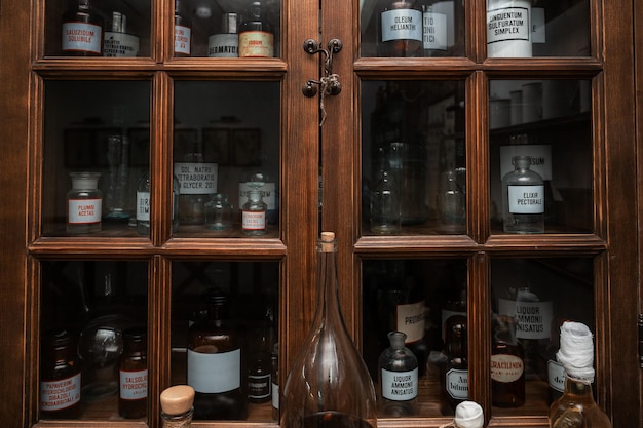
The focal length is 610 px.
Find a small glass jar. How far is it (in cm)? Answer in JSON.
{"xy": [84, 203], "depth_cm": 103.9}
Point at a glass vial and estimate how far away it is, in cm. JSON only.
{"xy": [217, 362], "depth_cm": 102.3}
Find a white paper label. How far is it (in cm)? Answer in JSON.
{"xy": [529, 317], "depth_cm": 106.7}
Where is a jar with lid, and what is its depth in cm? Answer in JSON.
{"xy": [60, 376], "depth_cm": 100.5}
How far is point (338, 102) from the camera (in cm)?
98.6
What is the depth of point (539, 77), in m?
1.011
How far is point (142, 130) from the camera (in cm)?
104.9
